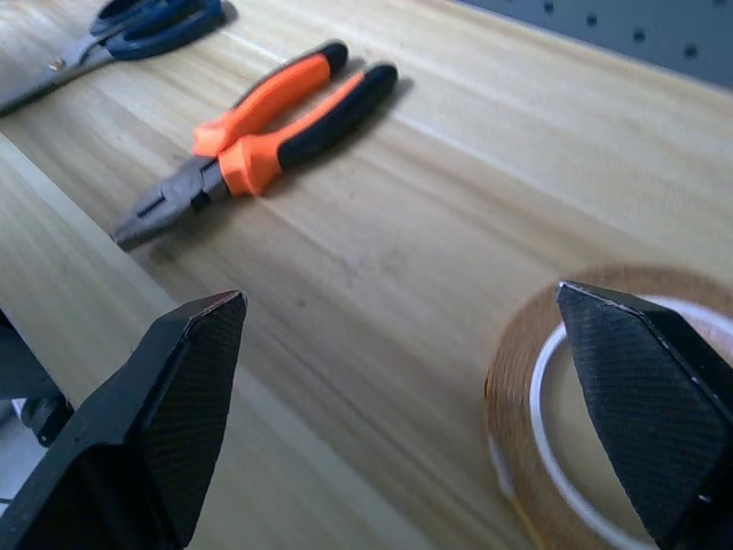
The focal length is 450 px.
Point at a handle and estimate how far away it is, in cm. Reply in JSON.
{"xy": [306, 73], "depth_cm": 23.9}
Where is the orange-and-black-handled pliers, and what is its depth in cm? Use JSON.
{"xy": [235, 160], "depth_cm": 20.0}
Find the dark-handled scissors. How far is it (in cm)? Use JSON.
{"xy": [131, 29], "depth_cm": 29.2}
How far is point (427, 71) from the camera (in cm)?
24.3
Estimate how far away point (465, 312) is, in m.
0.168
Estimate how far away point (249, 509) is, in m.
0.142
